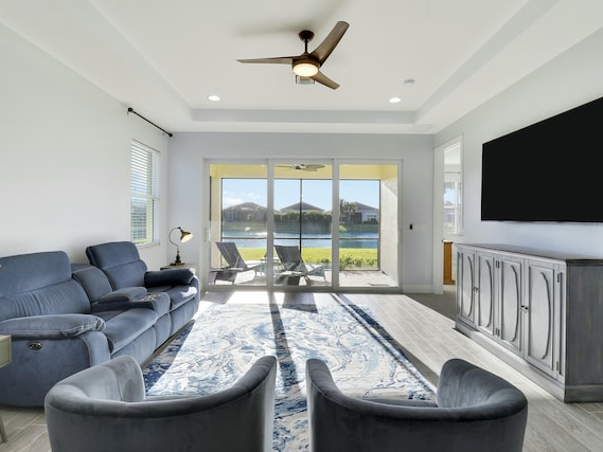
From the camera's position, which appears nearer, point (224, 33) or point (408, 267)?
point (224, 33)

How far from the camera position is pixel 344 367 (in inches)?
116

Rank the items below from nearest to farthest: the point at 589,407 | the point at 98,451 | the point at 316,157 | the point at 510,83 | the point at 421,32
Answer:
the point at 98,451 < the point at 589,407 < the point at 421,32 < the point at 510,83 < the point at 316,157

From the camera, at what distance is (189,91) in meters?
4.42

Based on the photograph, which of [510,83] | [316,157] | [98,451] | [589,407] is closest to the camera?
[98,451]

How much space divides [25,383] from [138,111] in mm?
3493

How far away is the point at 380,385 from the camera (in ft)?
8.62

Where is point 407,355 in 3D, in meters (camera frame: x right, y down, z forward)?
(0.97, 1.18, 3.20)

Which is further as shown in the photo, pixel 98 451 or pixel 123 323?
pixel 123 323

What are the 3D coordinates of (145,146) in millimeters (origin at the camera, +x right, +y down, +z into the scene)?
(-2230, -1137, 5038)

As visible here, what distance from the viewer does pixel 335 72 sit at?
12.6 feet

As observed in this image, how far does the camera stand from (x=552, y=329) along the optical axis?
8.31 feet

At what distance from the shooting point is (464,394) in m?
1.35

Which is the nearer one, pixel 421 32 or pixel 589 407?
pixel 589 407

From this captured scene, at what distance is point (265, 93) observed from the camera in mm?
4451

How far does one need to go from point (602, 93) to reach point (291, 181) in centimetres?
409

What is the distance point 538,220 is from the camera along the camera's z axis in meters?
3.19

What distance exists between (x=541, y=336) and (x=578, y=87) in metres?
2.02

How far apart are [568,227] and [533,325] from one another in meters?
0.89

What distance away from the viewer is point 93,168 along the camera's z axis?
378 cm

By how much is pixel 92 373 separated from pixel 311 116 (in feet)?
14.7

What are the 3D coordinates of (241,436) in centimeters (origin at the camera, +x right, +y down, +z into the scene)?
(-18, 64, 107)

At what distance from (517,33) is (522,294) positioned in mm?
2062
